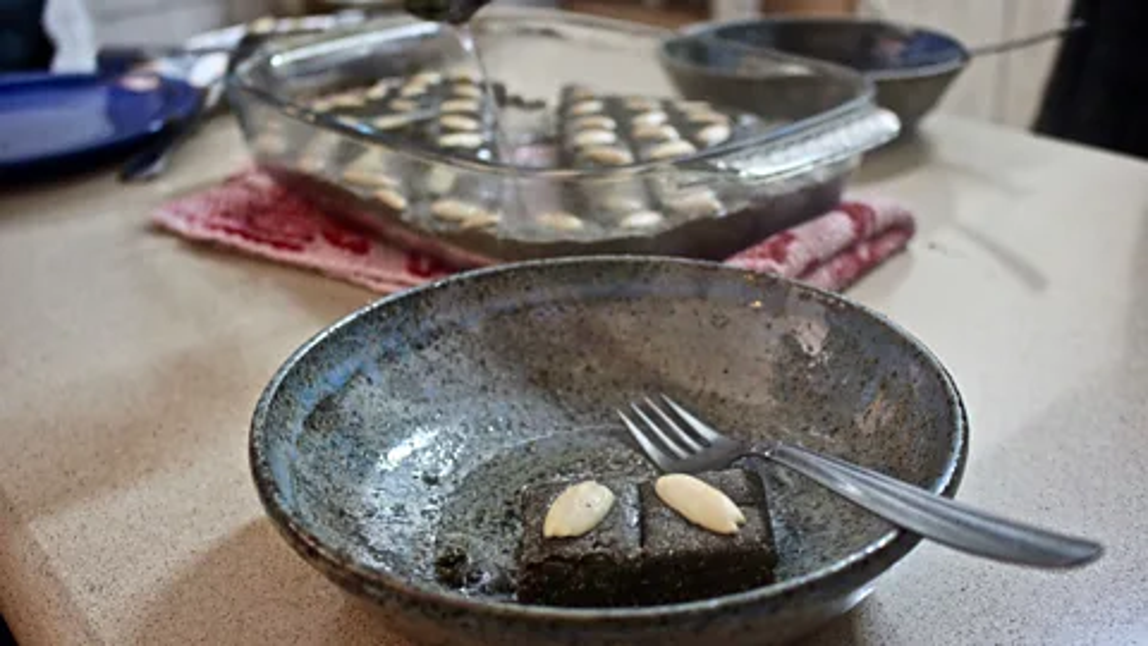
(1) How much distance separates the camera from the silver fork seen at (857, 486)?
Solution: 513 millimeters
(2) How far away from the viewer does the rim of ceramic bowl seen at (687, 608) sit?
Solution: 455 millimeters
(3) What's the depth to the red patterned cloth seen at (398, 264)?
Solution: 798 millimeters
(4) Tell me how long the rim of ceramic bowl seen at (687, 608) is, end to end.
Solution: 197 millimeters
